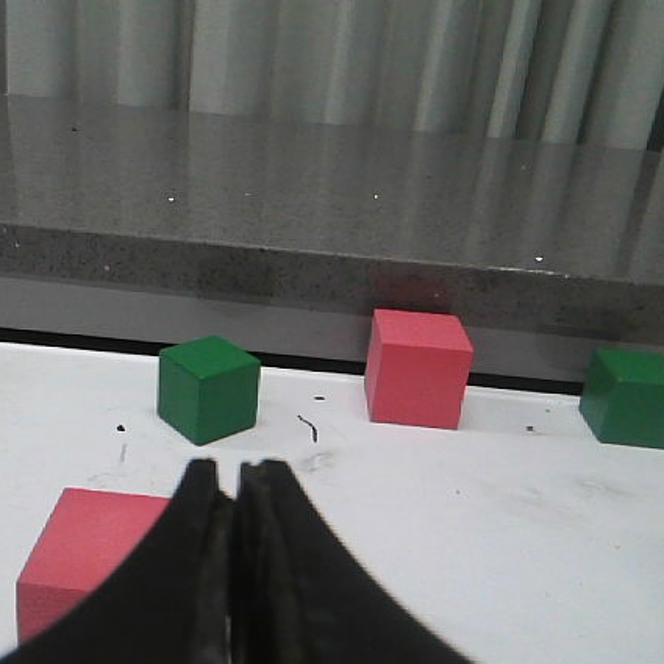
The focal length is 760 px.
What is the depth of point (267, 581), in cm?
9.1
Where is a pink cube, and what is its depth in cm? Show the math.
Location: (421, 352)
Opposite edges: (413, 423), (424, 313)
Apparent size = √((424 − 413)² + (423 − 313)²) = 111 px
True size ≈ 7.9 cm
Distance from the camera = focal length × true size ÷ apparent size = 760 × 7.9 ÷ 111 = 54.1 cm
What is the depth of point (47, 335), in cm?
59.7
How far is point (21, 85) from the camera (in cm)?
112.0
